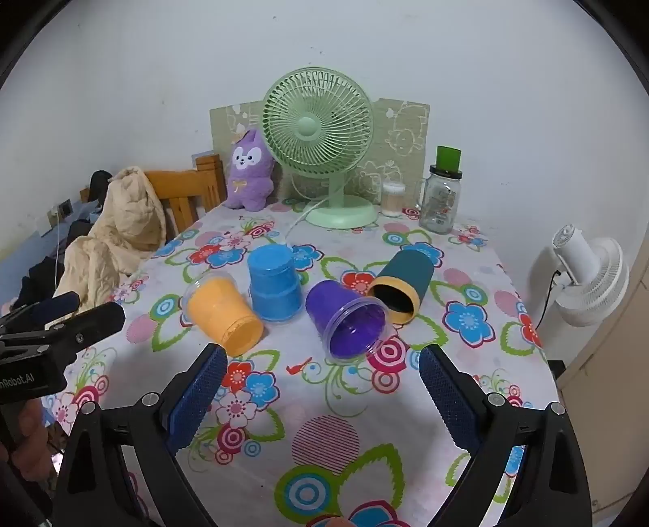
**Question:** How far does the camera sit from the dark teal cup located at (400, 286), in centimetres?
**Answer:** 27.1

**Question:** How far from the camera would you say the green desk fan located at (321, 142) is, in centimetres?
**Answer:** 38.1

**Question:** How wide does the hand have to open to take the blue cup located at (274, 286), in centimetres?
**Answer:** 6.0

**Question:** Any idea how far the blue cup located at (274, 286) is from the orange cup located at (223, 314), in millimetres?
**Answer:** 64

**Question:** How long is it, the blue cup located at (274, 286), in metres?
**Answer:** 0.093

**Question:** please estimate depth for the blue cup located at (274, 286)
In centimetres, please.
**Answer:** 27.3

